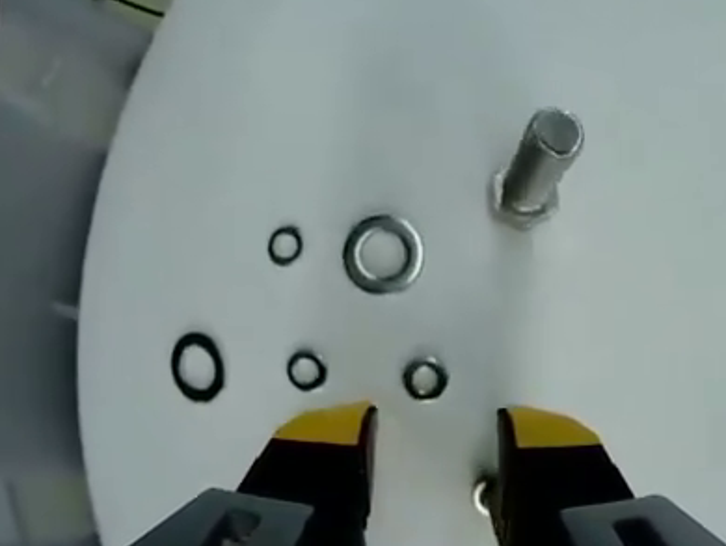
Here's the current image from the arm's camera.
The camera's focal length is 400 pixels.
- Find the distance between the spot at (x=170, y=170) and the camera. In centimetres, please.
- 20.7 centimetres, roughly.
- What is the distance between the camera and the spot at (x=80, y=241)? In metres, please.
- It's 0.223 metres away.
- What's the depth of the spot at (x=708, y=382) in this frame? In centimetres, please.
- Roughly 13.8 centimetres from the viewpoint.
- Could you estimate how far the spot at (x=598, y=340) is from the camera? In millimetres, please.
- I'd say 154 millimetres.
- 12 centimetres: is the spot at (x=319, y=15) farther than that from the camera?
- Yep
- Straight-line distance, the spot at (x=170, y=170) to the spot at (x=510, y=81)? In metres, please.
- 0.198 metres
